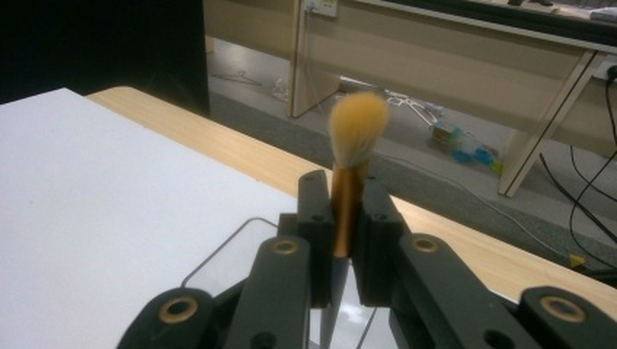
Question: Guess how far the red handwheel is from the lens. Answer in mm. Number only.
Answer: red handwheel not found

